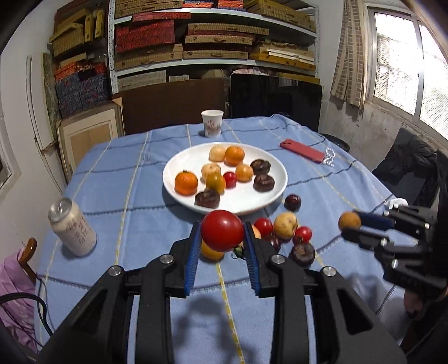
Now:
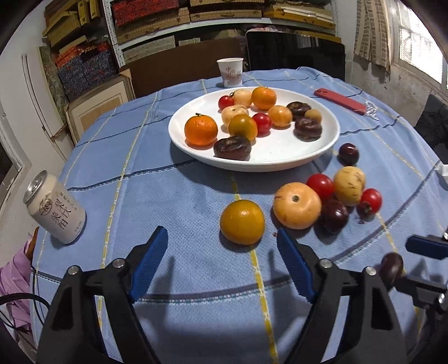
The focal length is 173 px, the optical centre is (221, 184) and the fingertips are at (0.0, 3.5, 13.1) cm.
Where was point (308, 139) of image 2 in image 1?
[262, 191]
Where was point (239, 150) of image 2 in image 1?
[212, 202]
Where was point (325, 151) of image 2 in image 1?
[273, 201]
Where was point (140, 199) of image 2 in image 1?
[140, 228]
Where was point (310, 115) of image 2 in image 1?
[267, 171]
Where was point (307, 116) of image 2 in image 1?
[265, 171]
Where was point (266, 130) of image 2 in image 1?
[232, 184]
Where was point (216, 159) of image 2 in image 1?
[196, 207]
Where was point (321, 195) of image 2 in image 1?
[262, 233]
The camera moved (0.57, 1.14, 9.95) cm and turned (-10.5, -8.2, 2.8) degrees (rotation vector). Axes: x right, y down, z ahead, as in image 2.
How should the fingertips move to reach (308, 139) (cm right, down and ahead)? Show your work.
Same point in image 1: (262, 191)
Lens distortion: too large to triangulate
Depth ≈ 21.5 cm
Right of the camera ≈ 12.2 cm
Down from the camera ≈ -6.4 cm
Offset = (right, down, depth) − fingertips = (12.2, -6.4, 21.5) − (0.0, 3.5, 13.1) = (12.2, -9.9, 8.4) cm
Between the fingers? no
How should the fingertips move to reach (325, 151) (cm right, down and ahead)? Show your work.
Same point in image 1: (273, 201)
Lens distortion: too large to triangulate
Depth ≈ 15.4 cm
Right of the camera ≈ 10.8 cm
Down from the camera ≈ -3.5 cm
Offset = (right, down, depth) − fingertips = (10.8, -3.5, 15.4) − (0.0, 3.5, 13.1) = (10.8, -7.0, 2.3) cm
Between the fingers? no
